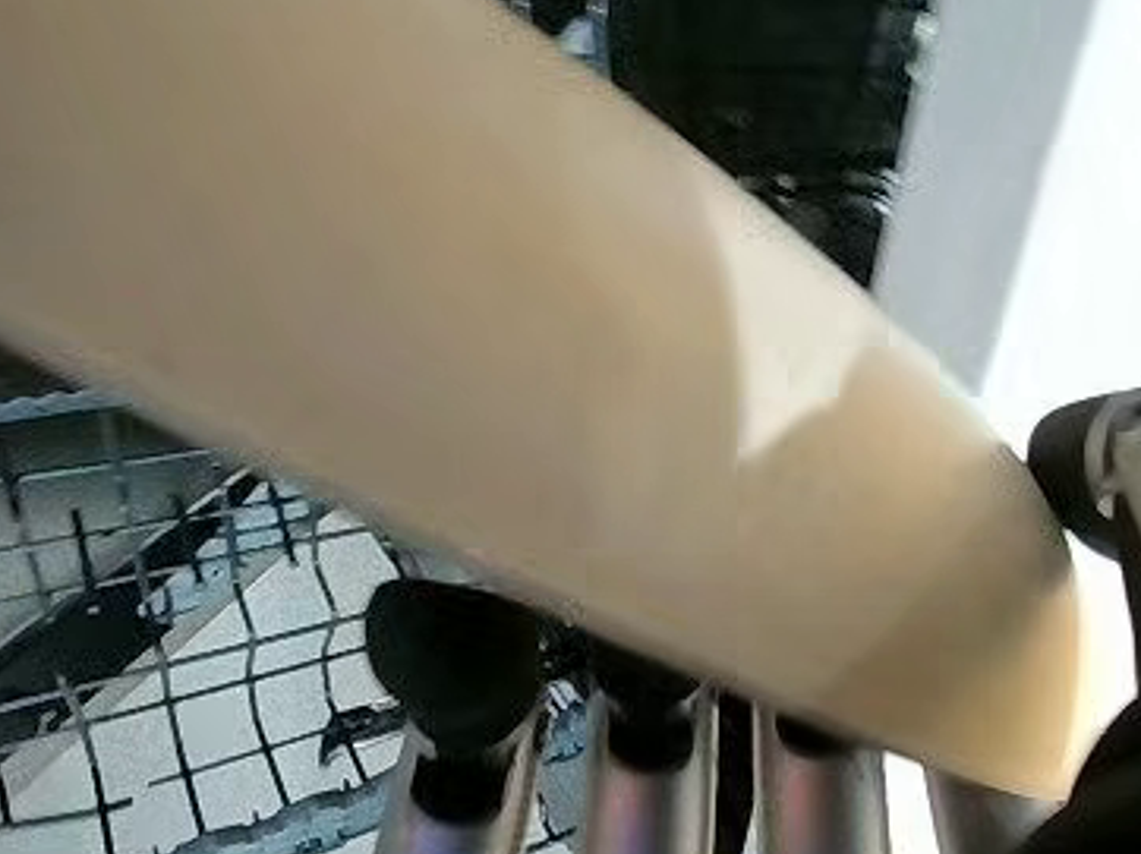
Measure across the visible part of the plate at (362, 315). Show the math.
Actual span ~ 3.6 cm
Edge pixels: (272, 470), (531, 30)
Apparent span = sqrt((531 - 272)**2 + (470 - 30)**2) = 511 px
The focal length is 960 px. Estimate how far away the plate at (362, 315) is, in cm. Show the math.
Distance = focal length * actual span / apparent span = 960 * 3.6 / 511 = 6.8 cm
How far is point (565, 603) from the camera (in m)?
0.07
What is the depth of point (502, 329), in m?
0.07
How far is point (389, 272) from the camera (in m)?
0.06
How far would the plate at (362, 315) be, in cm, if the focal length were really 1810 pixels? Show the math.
Distance = focal length * actual span / apparent span = 1810 * 3.6 / 511 = 12.8 cm
